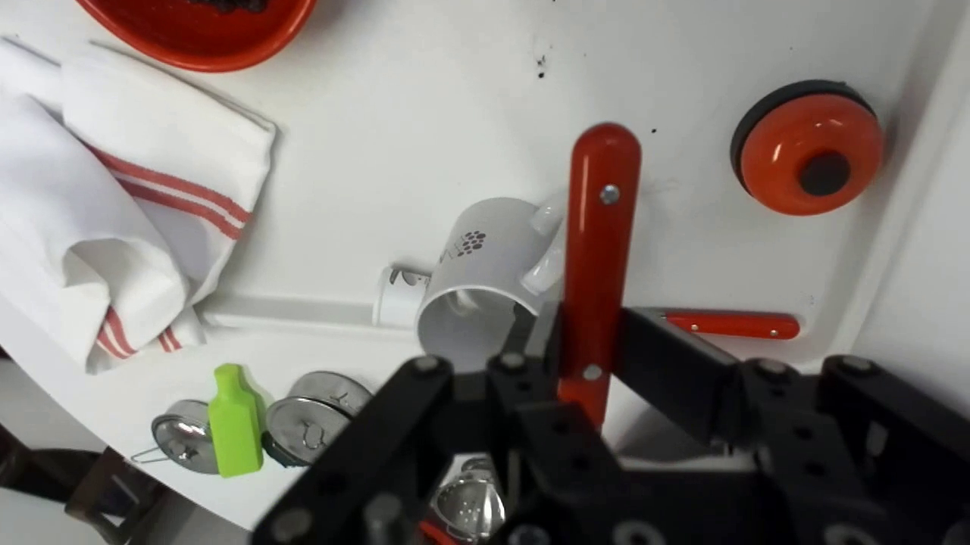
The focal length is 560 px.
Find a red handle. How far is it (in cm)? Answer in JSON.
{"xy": [604, 175], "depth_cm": 13.8}
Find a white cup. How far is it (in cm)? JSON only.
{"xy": [500, 262], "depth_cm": 31.8}
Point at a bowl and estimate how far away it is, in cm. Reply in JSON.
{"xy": [203, 40], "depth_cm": 30.9}
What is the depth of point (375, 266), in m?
0.431
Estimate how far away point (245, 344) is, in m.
0.512
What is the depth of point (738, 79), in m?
0.304
